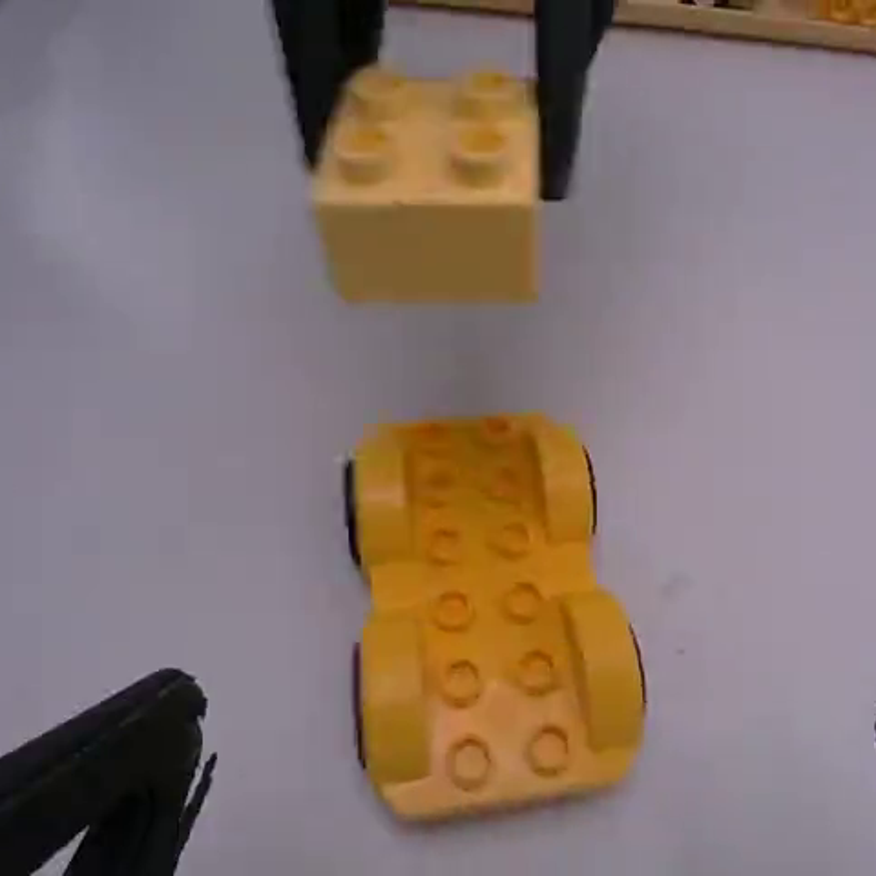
What would you say the width of the block is? Spell it out.
thirty-two millimetres
